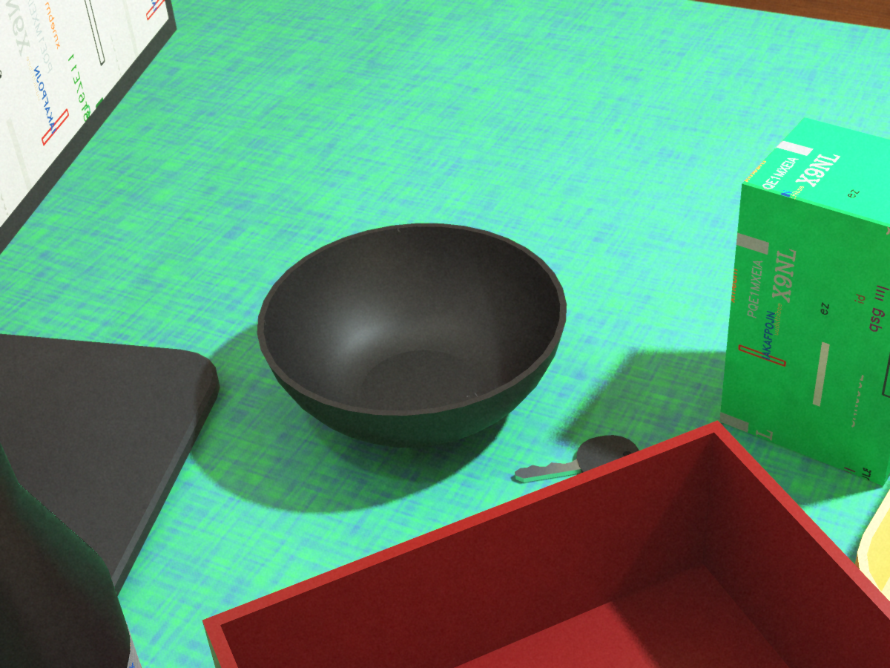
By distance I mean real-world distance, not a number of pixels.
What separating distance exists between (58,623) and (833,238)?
0.319 m

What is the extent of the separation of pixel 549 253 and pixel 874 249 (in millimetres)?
235

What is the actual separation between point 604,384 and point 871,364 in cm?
13.5

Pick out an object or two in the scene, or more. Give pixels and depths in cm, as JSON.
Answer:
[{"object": "bowl", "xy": [413, 332], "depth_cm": 65.1}]

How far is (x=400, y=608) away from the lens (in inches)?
18.29

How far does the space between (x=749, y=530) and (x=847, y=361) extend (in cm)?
9.4

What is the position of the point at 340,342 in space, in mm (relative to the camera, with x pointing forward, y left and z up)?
(639, 51, -4)

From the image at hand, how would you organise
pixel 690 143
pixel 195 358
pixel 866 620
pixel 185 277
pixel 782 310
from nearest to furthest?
pixel 866 620, pixel 782 310, pixel 195 358, pixel 185 277, pixel 690 143

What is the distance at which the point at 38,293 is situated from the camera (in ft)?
2.322

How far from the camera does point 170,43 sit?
0.933 meters

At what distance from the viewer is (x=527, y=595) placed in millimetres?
492

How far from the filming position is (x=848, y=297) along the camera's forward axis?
0.516 m

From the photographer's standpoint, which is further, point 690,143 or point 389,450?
point 690,143

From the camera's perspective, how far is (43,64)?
1.978 ft

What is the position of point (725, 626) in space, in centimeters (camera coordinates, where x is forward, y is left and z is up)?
(50.5, -10.8, -11.2)

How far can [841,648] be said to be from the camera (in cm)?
44.8

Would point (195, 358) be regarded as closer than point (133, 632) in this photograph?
No

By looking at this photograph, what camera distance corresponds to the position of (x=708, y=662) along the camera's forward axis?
49.3 centimetres
